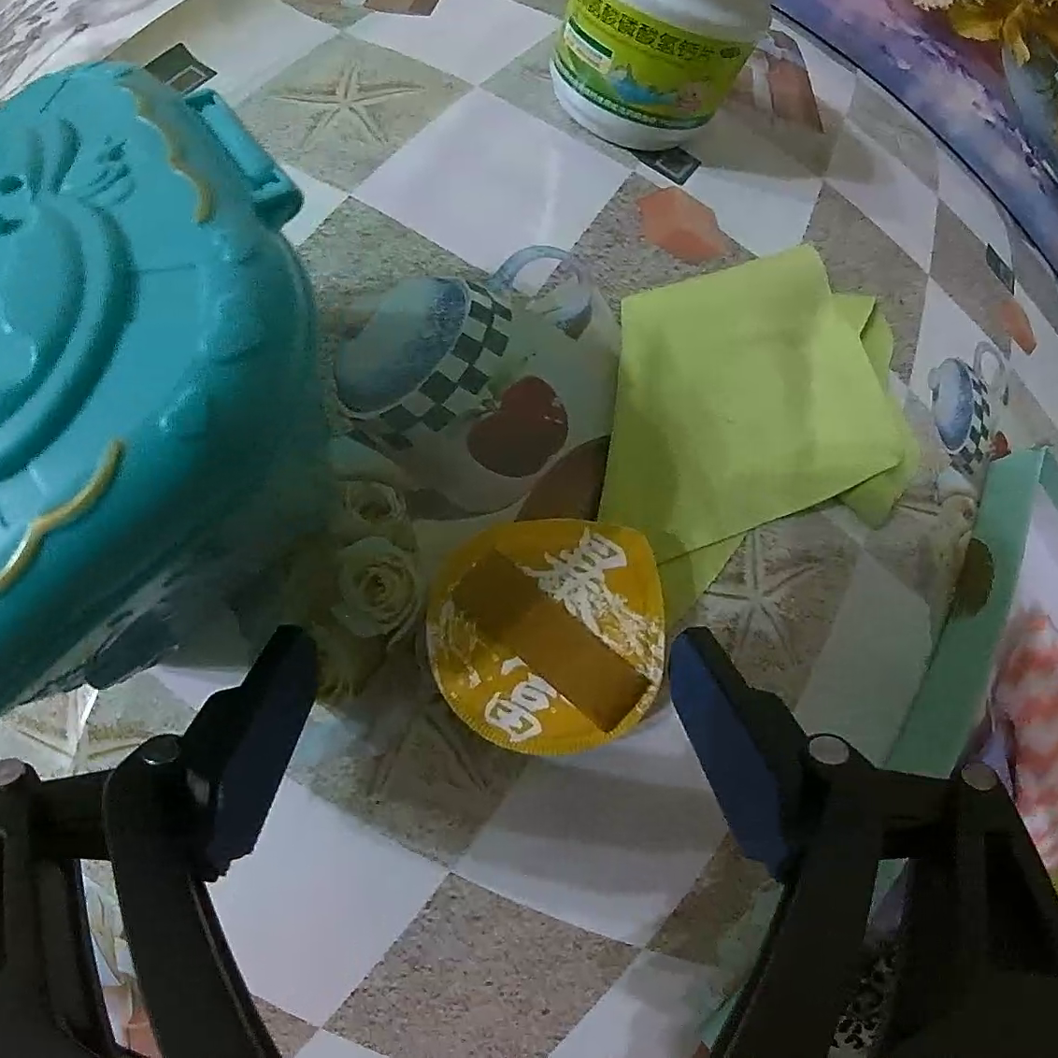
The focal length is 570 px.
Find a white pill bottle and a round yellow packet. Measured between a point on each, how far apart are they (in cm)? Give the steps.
White pill bottle: at (680, 9), depth ≈ 10.6 cm
Round yellow packet: at (593, 570), depth ≈ 11.5 cm
Difference across the image ≈ 14.5 cm
Depth difference = 11.5 - 10.6 = 0.9 cm
Distance = √(difference across the image² + depth difference²) = √(14.5² + 0.9²) = 14.5 cm
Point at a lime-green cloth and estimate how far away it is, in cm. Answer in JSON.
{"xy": [753, 410], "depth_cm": 14.4}
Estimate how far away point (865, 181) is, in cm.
18.5
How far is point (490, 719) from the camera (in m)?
0.111
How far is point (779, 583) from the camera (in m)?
0.141
